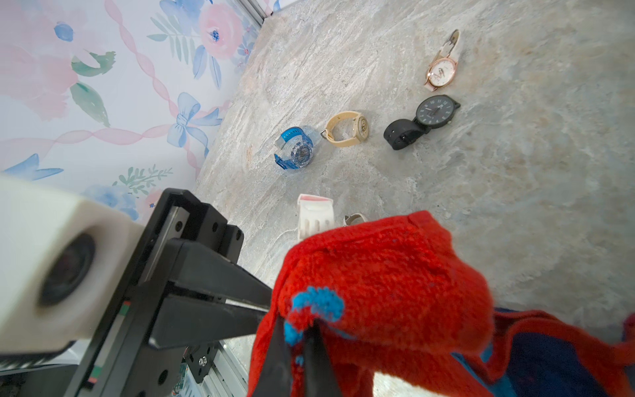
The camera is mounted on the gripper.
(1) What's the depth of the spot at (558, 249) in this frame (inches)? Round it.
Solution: approx. 7 inches
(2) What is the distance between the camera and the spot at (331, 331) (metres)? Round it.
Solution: approx. 0.07 metres
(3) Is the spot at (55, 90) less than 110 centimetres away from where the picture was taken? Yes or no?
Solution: yes
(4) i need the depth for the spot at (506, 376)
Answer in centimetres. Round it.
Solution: approx. 17 centimetres
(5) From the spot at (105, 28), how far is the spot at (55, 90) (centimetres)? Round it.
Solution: approx. 16 centimetres
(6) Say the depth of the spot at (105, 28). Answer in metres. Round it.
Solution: approx. 0.49 metres
